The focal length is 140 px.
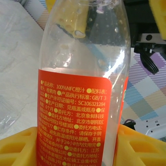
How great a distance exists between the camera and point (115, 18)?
0.07m

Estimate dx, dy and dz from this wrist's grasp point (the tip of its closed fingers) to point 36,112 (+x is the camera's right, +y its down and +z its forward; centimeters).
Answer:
(-13.1, 4.9, 29.1)

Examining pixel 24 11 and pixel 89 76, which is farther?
pixel 24 11

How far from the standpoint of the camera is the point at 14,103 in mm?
351

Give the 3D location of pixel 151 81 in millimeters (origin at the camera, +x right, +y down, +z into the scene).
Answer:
(330, -6, 670)

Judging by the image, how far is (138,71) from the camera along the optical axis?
26.59 inches

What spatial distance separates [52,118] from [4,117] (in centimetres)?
30.7

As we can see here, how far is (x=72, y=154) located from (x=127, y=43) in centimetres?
6.2

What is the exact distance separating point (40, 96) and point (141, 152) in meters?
0.06

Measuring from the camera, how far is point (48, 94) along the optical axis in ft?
0.21

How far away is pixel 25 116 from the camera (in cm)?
35.2

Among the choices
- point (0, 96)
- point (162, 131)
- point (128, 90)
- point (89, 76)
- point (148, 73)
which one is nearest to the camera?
point (89, 76)

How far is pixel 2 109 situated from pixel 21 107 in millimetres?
50

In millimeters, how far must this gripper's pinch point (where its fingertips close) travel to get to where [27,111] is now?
311

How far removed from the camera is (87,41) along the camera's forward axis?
6.7cm

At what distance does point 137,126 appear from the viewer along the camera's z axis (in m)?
0.44

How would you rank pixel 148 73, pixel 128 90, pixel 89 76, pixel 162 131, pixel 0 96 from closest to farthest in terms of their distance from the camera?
pixel 89 76, pixel 0 96, pixel 162 131, pixel 148 73, pixel 128 90

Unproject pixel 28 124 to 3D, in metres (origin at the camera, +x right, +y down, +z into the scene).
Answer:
(-0.143, 0.108, 0.344)

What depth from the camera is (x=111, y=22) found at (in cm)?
6.9

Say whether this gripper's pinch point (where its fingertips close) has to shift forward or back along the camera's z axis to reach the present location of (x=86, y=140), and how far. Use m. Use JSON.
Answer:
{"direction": "back", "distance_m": 0.031}

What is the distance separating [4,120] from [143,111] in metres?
0.68

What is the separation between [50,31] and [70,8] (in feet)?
0.05

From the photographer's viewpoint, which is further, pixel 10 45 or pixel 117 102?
pixel 10 45

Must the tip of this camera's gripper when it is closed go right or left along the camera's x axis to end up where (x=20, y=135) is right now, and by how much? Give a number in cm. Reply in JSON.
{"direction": "left", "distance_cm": 3.0}

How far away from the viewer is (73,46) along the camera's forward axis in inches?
2.64

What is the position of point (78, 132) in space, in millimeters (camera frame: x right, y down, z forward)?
(-2, 22, 61)

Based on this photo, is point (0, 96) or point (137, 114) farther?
point (137, 114)
